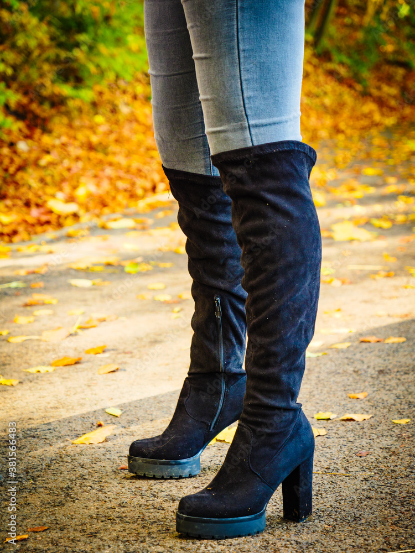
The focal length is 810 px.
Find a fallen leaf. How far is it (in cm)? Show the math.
Position in the image: (95, 436)
Opposite edges: (72, 443), (114, 427)
Size in pixels = √((114 − 72)² + (443 − 427)²) = 45 px
True size ≈ 8.8 cm
Distance from the camera = focal length × true size ÷ size in pixels = 810 × 8.8 ÷ 45 = 158.4 cm
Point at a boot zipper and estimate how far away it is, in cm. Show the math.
Position in the image: (221, 361)
Opposite edges: (211, 429), (219, 297)
Size in pixels = √((219 − 211)² + (429 − 297)²) = 132 px
True size ≈ 23.4 cm
Distance from the camera = focal length × true size ÷ size in pixels = 810 × 23.4 ÷ 132 = 143.6 cm
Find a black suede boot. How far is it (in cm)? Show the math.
Position in the image: (270, 342)
Opposite edges: (251, 533), (287, 140)
Size in pixels = √((287 − 251)² + (533 − 140)²) = 395 px
True size ≈ 60.5 cm
Distance from the camera = focal length × true size ÷ size in pixels = 810 × 60.5 ÷ 395 = 124.1 cm
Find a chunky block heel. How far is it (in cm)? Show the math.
Position in the image: (298, 492)
Opposite edges: (294, 520), (309, 457)
Size in pixels = √((309 − 294)² + (520 − 457)²) = 65 px
True size ≈ 10.2 cm
Distance from the camera = focal length × true size ÷ size in pixels = 810 × 10.2 ÷ 65 = 127.1 cm
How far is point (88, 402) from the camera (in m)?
1.75
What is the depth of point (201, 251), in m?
1.44
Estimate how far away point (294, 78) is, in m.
1.26
